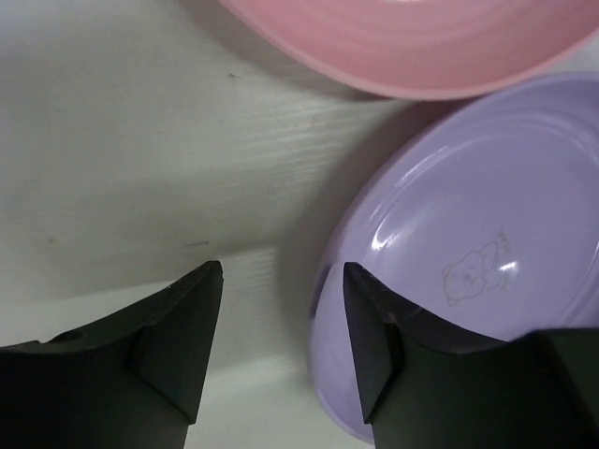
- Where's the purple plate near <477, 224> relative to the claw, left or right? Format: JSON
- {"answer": "right"}
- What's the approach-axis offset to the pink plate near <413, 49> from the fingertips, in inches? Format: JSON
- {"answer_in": 1.7}
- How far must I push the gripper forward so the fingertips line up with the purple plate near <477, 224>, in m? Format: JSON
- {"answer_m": 0.030}
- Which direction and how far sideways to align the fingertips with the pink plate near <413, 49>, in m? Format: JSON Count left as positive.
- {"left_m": -0.043}
